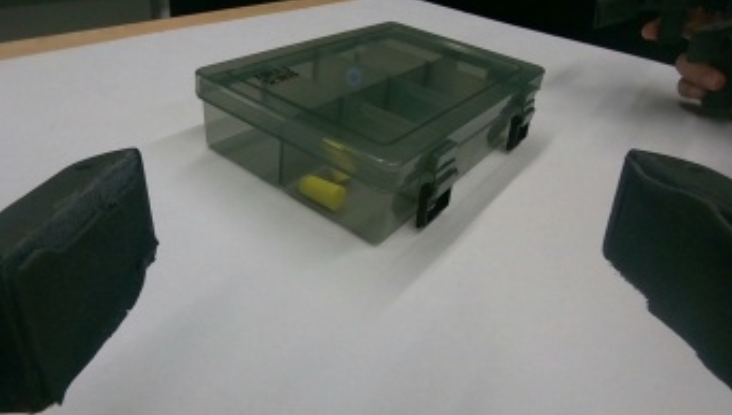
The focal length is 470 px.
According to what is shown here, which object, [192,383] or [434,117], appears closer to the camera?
[192,383]

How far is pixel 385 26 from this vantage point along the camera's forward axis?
37.0cm

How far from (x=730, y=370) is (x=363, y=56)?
317 mm

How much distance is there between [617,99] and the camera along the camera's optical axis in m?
0.439

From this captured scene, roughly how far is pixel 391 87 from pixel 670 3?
267mm

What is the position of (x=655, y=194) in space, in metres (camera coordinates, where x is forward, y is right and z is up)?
(0.077, 0.047, 0.002)

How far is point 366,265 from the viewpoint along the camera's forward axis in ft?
0.690

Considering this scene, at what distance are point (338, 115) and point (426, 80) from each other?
0.100m

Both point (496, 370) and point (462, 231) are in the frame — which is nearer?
point (496, 370)

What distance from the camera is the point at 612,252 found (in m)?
0.087

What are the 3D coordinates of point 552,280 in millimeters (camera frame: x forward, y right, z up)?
(219, 86, -33)

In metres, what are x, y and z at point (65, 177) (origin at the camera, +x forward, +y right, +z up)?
(0.073, -0.049, 0.005)

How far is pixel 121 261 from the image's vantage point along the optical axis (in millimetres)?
75

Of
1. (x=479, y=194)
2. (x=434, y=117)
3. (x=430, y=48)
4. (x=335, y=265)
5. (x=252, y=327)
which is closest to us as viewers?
(x=252, y=327)

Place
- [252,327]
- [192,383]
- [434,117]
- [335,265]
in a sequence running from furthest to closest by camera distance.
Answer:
[434,117], [335,265], [252,327], [192,383]

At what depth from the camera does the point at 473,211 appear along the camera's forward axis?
0.257 metres

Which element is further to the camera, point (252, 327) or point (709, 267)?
point (252, 327)

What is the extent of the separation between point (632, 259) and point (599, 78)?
0.479 m

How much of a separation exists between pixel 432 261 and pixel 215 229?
0.102 meters

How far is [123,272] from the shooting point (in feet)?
0.250

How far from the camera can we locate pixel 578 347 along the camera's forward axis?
18.9 centimetres

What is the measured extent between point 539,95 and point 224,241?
32.8cm

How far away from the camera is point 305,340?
0.173 m
